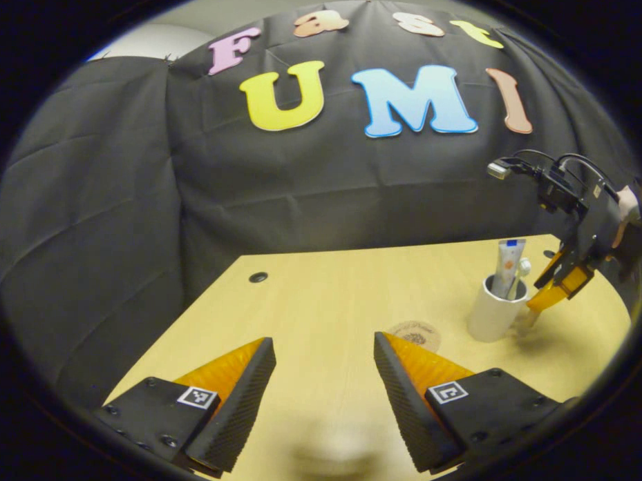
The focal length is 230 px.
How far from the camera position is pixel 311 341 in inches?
14.08

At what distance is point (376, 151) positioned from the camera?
2.150 feet

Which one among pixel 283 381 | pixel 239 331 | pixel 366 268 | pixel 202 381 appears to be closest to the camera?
pixel 202 381

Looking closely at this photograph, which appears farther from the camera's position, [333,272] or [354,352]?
[333,272]

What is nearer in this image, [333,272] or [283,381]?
[283,381]

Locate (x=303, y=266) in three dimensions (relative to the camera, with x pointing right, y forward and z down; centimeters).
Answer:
(-5.1, 64.4, 8.5)

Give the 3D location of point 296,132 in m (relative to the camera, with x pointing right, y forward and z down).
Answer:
(-0.083, 0.680, -0.424)

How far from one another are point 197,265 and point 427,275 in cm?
97.9

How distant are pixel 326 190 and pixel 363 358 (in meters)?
0.595

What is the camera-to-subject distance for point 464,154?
557 millimetres

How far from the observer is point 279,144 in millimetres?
701

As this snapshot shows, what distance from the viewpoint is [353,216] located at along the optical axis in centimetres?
74.2

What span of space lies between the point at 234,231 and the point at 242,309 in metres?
0.464

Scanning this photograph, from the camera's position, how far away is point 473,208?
2.017 ft

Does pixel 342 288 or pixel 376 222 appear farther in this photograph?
pixel 376 222

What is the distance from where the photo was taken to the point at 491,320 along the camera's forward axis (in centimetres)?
25.1

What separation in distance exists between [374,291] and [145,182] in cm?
98.7

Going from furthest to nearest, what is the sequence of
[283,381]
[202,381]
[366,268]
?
[366,268] > [283,381] > [202,381]

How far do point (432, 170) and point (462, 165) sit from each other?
4.30 inches

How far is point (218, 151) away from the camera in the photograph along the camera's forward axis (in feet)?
2.445

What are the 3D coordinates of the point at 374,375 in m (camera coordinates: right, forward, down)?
(0.081, 0.266, 0.229)

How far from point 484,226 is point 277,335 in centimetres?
74.4

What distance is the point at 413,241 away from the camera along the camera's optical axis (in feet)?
2.350
